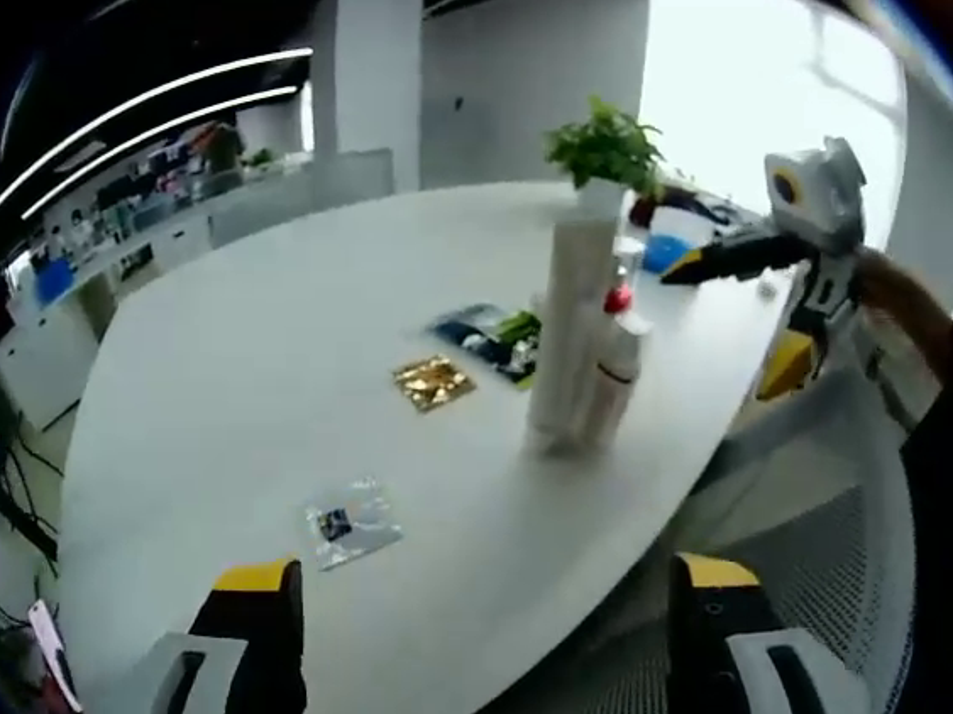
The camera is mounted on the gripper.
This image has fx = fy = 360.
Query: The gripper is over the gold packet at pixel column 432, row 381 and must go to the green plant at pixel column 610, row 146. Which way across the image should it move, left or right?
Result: Right.
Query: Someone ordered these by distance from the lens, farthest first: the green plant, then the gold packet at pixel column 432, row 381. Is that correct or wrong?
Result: Correct.
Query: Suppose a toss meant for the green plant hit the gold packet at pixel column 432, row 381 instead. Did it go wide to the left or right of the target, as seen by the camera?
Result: Left.
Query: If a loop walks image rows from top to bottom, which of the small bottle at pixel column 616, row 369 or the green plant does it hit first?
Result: The green plant.
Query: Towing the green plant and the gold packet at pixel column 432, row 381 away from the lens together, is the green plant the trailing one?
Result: No.
